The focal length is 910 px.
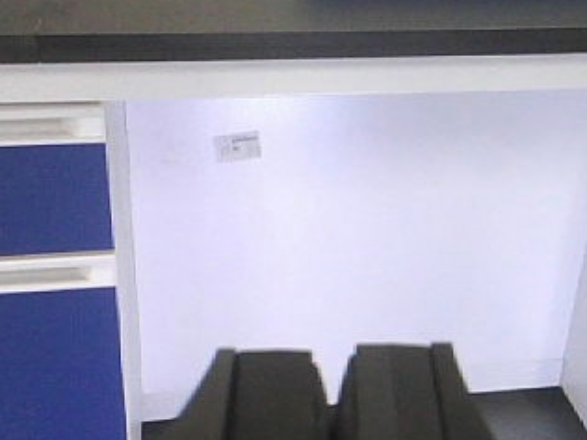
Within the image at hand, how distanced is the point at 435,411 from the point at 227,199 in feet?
3.701

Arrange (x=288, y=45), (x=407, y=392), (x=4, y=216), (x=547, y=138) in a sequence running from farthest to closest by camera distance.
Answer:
1. (x=547, y=138)
2. (x=4, y=216)
3. (x=288, y=45)
4. (x=407, y=392)

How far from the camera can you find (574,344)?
4.630 feet

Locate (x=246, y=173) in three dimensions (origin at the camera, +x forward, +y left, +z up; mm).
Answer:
(1209, 63, 61)

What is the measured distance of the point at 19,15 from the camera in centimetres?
74.2

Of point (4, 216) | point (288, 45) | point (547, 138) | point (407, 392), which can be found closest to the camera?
point (407, 392)

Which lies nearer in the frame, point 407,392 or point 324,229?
point 407,392

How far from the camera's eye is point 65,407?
90.2 centimetres

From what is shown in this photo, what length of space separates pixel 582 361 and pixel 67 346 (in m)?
0.842

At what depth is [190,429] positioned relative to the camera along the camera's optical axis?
9.8 cm

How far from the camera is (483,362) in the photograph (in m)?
1.438

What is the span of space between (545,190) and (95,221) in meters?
0.718

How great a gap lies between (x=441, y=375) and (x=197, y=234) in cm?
114.4

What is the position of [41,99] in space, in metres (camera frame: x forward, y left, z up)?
(0.743, 0.202, 0.097)

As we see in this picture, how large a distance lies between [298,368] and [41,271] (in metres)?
0.751

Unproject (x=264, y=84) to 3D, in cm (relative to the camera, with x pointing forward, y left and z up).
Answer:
(75.8, 2.4, 11.3)

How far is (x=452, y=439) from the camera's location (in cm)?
9.8

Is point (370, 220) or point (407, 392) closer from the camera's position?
point (407, 392)

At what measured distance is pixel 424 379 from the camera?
10.9 centimetres

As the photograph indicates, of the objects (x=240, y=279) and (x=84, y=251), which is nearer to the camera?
(x=84, y=251)

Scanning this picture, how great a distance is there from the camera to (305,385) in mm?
111

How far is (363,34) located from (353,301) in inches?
25.95

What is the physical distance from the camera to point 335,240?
4.207 feet
